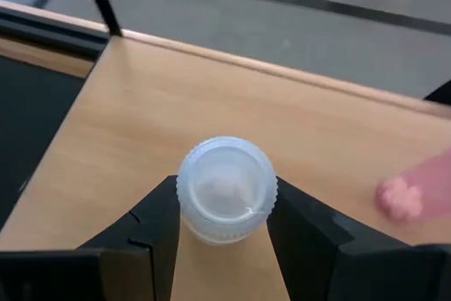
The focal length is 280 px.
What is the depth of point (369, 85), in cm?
119.0
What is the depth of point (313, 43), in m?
1.287
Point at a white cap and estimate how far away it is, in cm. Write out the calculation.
Pixel: (225, 179)
Endpoints: (210, 139), (243, 237)
Size in the image = √((243 - 210)² + (237 - 139)²) = 103 px
True size ≈ 3.2 cm
Distance from the camera = focal length × true size / size in the image = 280 × 3.2 / 103 = 8.7 cm
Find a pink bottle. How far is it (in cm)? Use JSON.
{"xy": [435, 189], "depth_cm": 10.6}
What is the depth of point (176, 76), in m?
0.175
